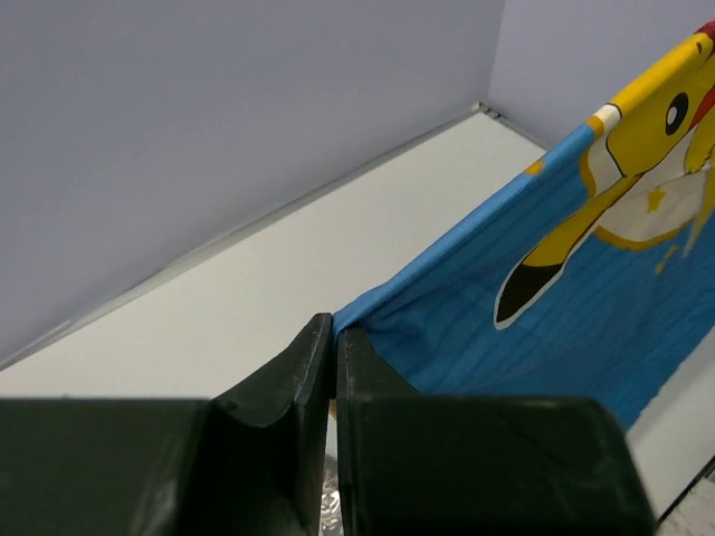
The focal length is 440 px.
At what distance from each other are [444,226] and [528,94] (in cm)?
38.7

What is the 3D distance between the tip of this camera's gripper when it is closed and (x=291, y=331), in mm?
543

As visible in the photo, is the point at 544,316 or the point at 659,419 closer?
the point at 544,316

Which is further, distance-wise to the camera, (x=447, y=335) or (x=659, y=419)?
(x=659, y=419)

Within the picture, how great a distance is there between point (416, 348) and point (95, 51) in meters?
0.552

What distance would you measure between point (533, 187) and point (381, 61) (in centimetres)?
70.3

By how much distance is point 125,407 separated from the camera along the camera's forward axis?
0.034 m

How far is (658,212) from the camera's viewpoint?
22.4cm

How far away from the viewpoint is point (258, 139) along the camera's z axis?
2.373 ft

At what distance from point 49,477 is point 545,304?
0.687 feet

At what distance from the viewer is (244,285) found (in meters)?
0.741

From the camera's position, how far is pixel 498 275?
176 mm

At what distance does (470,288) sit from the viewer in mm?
170

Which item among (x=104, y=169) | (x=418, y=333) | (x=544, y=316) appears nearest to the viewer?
(x=418, y=333)

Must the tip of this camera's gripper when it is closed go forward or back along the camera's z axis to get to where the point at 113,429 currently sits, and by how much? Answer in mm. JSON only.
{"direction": "back", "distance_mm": 117}

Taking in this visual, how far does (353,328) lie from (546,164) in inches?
3.71

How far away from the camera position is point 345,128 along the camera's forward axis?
0.826m

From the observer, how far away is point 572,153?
16.1cm

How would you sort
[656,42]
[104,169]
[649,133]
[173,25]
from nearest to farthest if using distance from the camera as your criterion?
[649,133]
[173,25]
[104,169]
[656,42]

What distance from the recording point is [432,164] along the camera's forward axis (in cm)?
88.6

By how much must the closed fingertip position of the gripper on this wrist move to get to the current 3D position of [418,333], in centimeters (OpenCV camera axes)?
(3.0, 0.4, 1.2)

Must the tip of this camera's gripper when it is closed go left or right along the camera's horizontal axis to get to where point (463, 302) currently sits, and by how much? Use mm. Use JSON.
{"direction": "right", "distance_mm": 49}

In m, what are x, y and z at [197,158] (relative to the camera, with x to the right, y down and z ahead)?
(-0.243, -0.183, 0.678)

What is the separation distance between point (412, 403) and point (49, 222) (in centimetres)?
72.1

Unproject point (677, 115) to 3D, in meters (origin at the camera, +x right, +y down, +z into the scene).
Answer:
(0.141, -0.069, 0.187)

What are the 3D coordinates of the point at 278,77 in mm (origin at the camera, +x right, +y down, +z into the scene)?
(-115, -305, 671)
